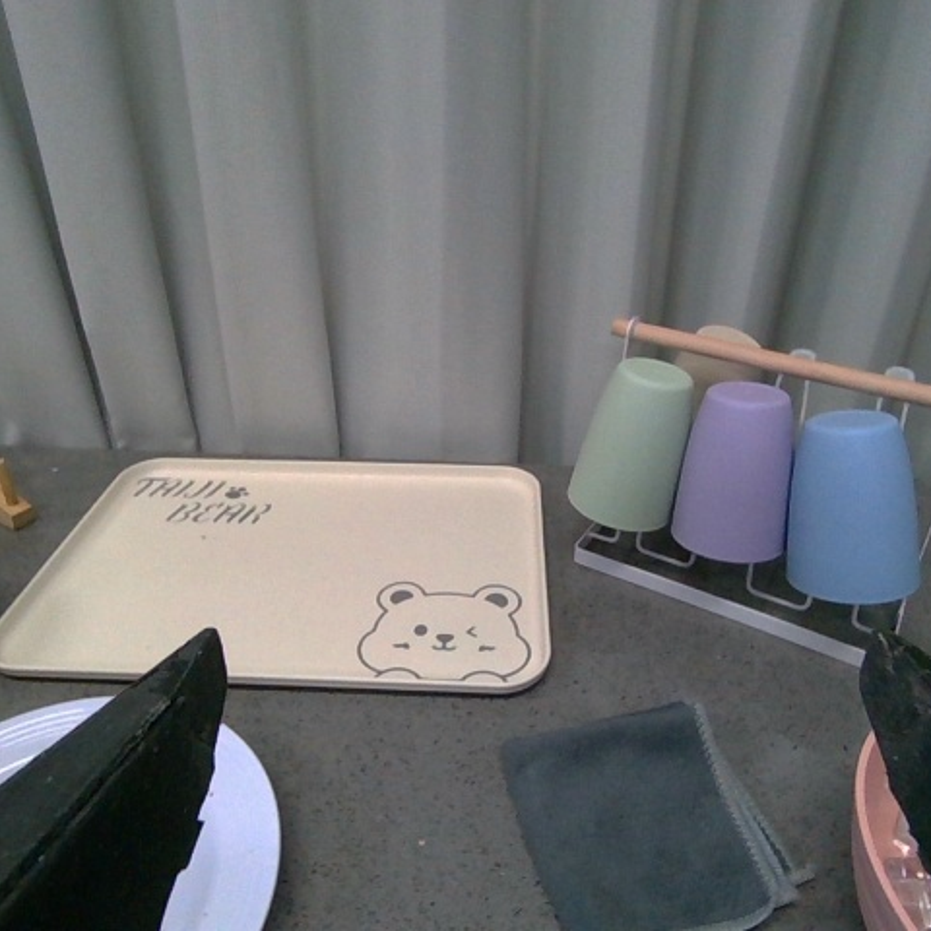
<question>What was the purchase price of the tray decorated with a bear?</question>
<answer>Cannot be determined from the photo.</answer>
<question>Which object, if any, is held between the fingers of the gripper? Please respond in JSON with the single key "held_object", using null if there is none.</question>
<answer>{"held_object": null}</answer>
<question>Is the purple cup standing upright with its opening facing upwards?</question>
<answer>No, the purple cup is upside down on the rack.</answer>
<question>fingers to the grey cloth located at <639, 815> how far
(Unit: mm) Roughly is fine.</question>
<answer>346 mm</answer>
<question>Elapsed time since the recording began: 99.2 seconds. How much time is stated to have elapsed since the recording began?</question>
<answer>99.2 seconds.</answer>
